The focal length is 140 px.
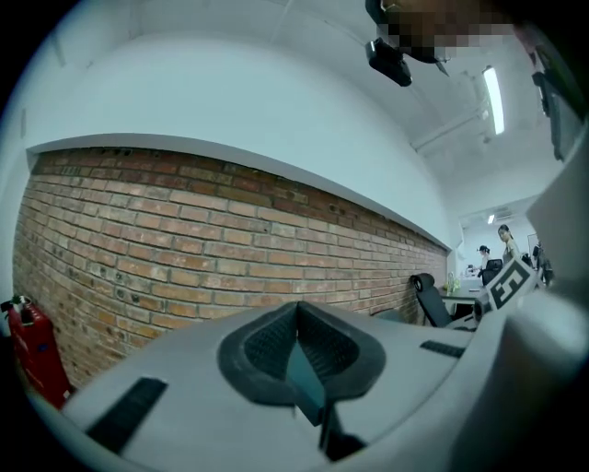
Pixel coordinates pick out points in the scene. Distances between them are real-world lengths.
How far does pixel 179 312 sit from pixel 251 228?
41.1 centimetres

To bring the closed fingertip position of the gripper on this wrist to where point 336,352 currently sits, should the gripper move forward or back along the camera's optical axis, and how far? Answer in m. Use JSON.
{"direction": "back", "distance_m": 0.045}

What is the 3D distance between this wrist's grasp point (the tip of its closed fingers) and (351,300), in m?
0.707

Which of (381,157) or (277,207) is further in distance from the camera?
(381,157)

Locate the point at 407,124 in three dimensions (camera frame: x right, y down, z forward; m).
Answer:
(1.719, -1.702, 1.449)

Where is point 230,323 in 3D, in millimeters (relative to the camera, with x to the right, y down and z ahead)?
(-39, 53, 71)

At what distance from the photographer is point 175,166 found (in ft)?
1.395

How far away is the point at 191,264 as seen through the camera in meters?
0.416

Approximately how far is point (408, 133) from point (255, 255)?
9.403 ft

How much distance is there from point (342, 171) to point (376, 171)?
13.65 inches

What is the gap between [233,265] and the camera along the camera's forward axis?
0.477m

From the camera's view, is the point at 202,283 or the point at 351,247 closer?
the point at 202,283

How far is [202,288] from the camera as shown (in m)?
0.418

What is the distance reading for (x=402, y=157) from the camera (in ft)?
3.638

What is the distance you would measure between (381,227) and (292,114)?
888mm

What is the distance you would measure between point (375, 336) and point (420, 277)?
134.6cm

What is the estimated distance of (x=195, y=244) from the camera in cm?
43.1

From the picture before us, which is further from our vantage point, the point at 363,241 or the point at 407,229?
the point at 407,229

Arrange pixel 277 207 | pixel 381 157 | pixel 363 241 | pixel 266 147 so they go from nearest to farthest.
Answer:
1. pixel 266 147
2. pixel 277 207
3. pixel 363 241
4. pixel 381 157

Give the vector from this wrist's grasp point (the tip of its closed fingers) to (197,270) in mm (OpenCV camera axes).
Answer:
(-353, 71, 312)

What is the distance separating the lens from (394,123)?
1.349 metres

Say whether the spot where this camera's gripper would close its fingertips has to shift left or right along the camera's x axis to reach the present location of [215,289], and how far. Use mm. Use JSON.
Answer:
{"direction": "left", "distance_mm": 293}

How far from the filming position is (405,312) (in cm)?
92.5

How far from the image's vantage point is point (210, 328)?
2.46 inches

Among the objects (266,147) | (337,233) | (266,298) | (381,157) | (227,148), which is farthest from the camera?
(381,157)

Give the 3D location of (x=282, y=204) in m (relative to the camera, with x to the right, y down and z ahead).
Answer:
(-0.056, -0.137, 0.602)

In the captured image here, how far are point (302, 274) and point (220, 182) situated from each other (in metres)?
0.511
